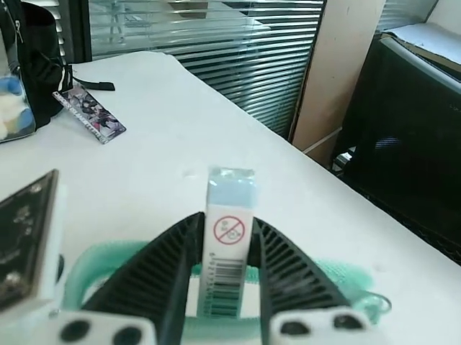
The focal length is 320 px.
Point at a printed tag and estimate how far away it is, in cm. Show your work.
Location: (89, 112)
Edges: (67, 90), (115, 136)
Apparent size = sqrt((115 - 67)**2 + (136 - 90)**2) = 66 px
Actual size ~ 8.9 cm
Distance from the camera = focal length * actual size / apparent size = 320 * 8.9 / 66 = 43.2 cm
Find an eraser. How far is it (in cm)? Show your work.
Location: (228, 215)
Edges: (204, 241), (249, 245)
Apparent size = sqrt((249 - 204)**2 + (245 - 241)**2) = 45 px
Actual size ~ 1.7 cm
Distance from the camera = focal length * actual size / apparent size = 320 * 1.7 / 45 = 12.1 cm
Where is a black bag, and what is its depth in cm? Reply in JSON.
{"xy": [29, 65], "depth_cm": 38.9}
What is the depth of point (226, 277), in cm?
12.9
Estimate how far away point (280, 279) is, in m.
0.096
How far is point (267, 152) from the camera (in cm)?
52.8
